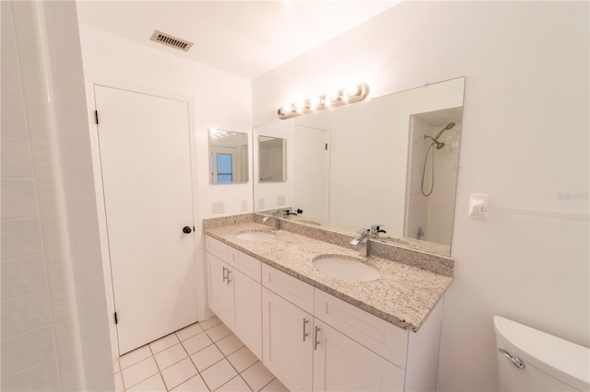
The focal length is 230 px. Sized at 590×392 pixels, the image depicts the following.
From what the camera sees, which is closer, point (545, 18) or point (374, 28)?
point (545, 18)

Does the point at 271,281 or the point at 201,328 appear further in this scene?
the point at 201,328

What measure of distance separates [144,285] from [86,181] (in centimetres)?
159

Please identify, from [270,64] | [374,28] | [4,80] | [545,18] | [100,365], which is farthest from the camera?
[270,64]

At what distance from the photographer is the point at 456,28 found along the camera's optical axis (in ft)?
3.67

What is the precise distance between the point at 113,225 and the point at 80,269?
1295 mm

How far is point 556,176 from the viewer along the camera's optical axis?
927 millimetres

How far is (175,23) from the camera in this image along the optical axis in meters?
1.47

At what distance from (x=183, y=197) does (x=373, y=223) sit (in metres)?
1.55

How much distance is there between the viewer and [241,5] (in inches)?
51.5

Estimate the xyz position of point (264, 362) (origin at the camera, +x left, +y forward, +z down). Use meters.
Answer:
(0.20, 1.51, 1.09)

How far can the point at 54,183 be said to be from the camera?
553 millimetres

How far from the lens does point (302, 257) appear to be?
1.44 meters

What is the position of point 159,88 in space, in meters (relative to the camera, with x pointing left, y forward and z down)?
(1.05, 1.79, -0.84)

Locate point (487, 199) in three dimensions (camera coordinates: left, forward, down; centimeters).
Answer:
(-91, 109, 2)

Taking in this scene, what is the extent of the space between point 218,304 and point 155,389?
0.65 metres

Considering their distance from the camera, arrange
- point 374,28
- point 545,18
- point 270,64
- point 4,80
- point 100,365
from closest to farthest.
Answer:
point 4,80 → point 100,365 → point 545,18 → point 374,28 → point 270,64

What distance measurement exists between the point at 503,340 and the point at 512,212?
21.5 inches

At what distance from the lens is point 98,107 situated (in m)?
1.55

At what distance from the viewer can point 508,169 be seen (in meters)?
1.03

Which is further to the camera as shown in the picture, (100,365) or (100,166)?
(100,166)

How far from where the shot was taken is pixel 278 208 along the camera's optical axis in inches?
87.2

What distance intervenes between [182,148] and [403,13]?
5.86 feet
